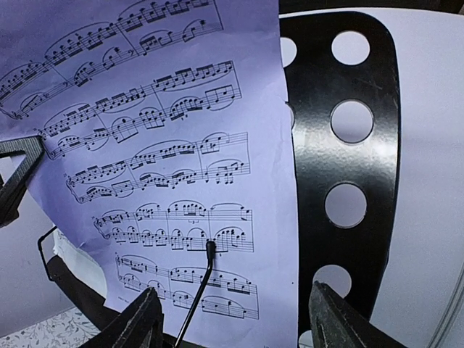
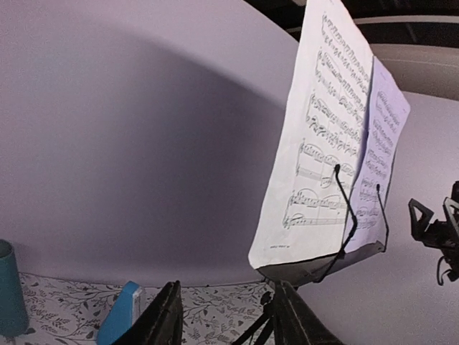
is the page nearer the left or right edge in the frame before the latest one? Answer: left
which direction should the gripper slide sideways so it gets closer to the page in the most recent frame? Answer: right
